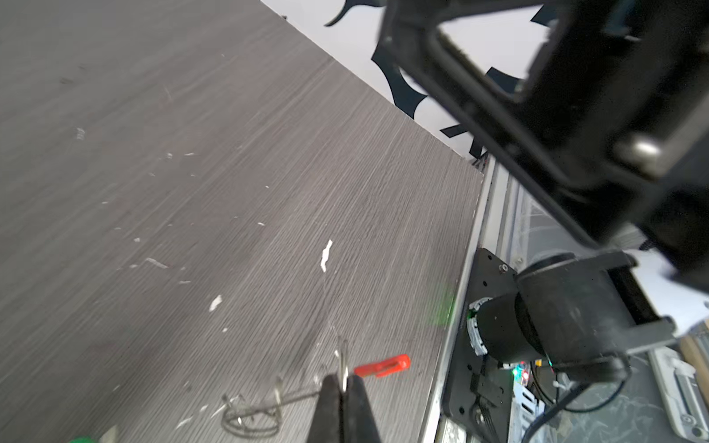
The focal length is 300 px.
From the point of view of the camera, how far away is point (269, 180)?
0.318 m

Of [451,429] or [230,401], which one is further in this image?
[451,429]

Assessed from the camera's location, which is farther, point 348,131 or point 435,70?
point 348,131

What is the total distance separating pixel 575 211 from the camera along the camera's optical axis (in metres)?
0.082

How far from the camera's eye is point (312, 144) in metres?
0.368

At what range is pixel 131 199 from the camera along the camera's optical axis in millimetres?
250

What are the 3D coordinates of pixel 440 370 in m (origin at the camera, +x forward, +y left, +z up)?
(0.303, -0.086, -0.140)

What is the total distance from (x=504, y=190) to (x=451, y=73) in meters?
0.454

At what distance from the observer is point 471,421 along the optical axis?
0.283 metres

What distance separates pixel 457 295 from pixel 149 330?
1.012ft

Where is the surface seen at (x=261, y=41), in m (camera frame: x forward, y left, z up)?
(0.416, 0.132, 0.238)

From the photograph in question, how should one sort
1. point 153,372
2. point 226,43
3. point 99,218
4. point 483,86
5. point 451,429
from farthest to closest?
point 226,43
point 451,429
point 99,218
point 153,372
point 483,86

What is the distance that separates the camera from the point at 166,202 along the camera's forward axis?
26.1cm

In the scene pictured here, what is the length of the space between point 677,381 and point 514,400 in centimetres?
29.1

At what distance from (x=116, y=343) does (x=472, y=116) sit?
25.9 centimetres

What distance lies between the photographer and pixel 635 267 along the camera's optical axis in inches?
9.11

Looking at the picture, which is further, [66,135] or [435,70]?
[66,135]

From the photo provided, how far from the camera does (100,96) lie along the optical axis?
27.9 centimetres

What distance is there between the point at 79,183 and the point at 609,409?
597 millimetres

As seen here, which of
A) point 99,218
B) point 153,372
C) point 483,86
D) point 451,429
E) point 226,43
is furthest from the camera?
point 226,43

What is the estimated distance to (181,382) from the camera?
209 millimetres

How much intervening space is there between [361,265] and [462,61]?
0.835 feet

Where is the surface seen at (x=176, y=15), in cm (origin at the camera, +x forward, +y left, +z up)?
(37.0, 22.9, 24.5)
